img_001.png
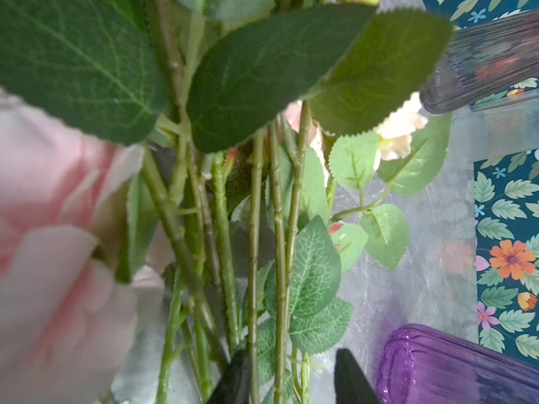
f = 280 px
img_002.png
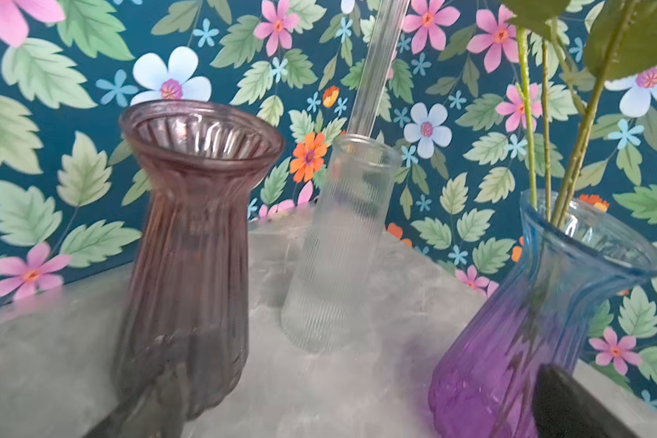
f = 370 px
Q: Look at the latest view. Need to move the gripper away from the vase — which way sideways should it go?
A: Left
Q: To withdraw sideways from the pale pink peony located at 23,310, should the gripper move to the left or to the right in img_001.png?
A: Right
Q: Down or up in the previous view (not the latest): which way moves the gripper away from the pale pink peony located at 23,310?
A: Down
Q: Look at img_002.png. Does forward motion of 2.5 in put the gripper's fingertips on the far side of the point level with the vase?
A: No
